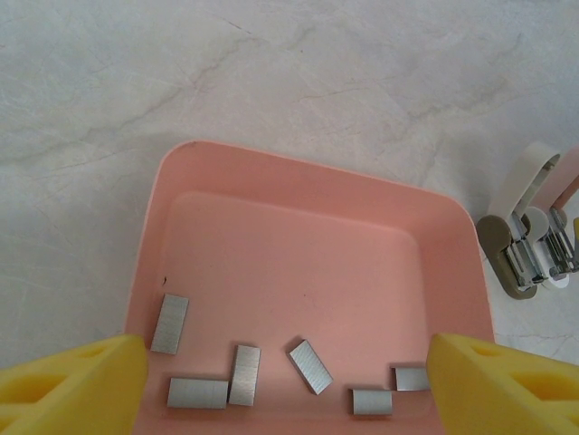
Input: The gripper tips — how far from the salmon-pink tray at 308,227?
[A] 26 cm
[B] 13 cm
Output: B
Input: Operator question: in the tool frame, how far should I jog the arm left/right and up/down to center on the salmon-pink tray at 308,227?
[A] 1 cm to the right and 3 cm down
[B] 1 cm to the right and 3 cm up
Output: A
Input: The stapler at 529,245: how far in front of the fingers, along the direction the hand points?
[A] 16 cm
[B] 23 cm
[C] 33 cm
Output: A
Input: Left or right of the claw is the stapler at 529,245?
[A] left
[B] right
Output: B
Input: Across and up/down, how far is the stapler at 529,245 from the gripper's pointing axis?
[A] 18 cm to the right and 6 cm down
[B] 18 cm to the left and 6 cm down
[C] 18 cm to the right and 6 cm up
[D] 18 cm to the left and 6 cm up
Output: A
